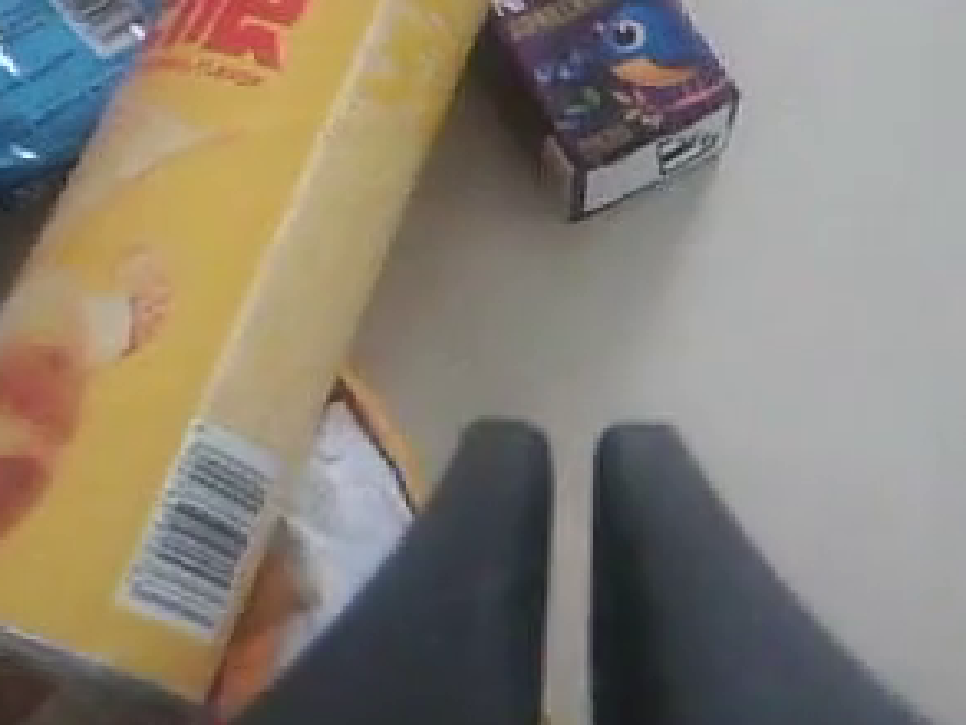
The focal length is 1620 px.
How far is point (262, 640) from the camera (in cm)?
32.5
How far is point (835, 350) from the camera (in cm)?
41.0
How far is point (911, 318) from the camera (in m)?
0.41
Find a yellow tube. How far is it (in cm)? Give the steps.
Location: (229, 245)
Edge pixels: (99, 128), (379, 268)
Size in the image = √((379 - 99)² + (268 - 128)²) = 313 px
Actual size ≈ 6.2 cm
Depth = focal length · actual size / size in the image = 1620 · 6.2 / 313 = 32.1 cm
